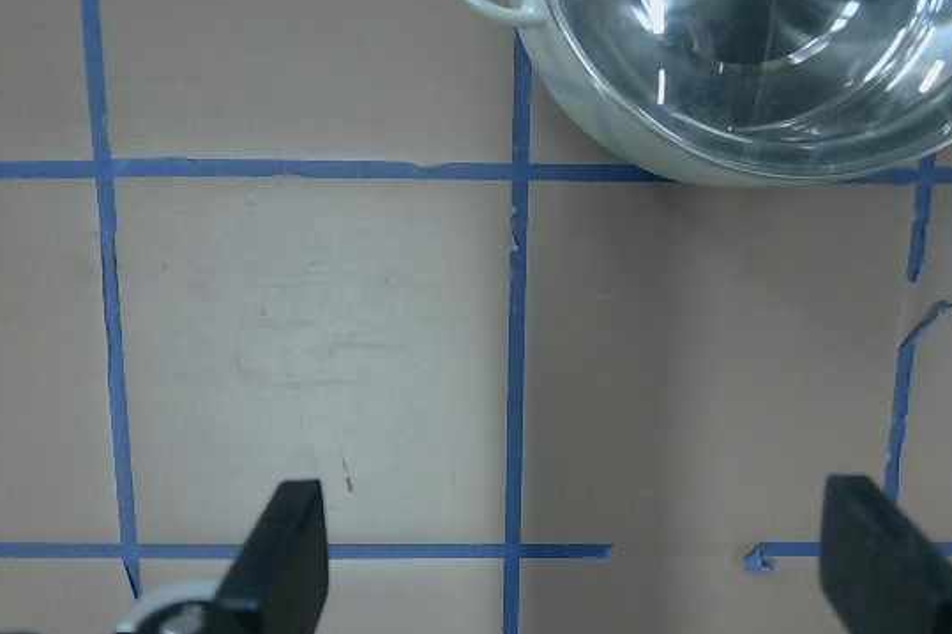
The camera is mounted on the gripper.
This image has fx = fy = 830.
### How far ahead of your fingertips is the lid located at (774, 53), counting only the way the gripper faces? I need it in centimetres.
Approx. 29.5 centimetres

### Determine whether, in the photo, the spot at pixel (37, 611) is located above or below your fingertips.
Below

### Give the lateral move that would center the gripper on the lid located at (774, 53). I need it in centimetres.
Right by 11.6 centimetres

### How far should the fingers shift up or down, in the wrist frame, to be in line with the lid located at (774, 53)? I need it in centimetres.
Up by 10.7 centimetres

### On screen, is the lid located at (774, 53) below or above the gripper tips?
Above

